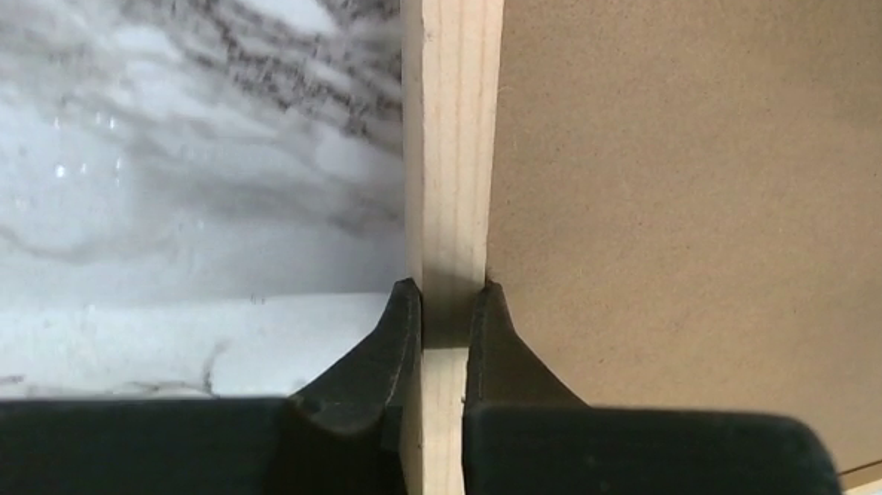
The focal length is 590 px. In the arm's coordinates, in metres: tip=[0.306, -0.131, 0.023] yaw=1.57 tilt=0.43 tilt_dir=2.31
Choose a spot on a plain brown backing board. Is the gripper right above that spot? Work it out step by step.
Plain brown backing board: pixel (722, 211)
Where the gripper would land: (454, 296)
Gap right in the image ≈ 0.078 m
Gap up in the image ≈ 0.011 m
Image right, in the arm's axes = (cos(yaw), sin(yaw)) = (cos(1.57), sin(1.57)) = (0.001, 1.000)
Image up, in the arm's axes = (-sin(yaw), cos(yaw)) = (-1.000, 0.001)
Move = gap right × image right + gap up × image up = 0.078 × (0.001, 1.000) + 0.011 × (-1.000, 0.001) = (-0.011, 0.078) m
Target = tip + move = (0.306, -0.131) + (-0.011, 0.078) = (0.295, -0.053) m
Distance to move = √((-0.011)² + 0.078²) = 0.079 m
Lined up (within 0.02 m)? 0.079 ≥ 0.02, so no
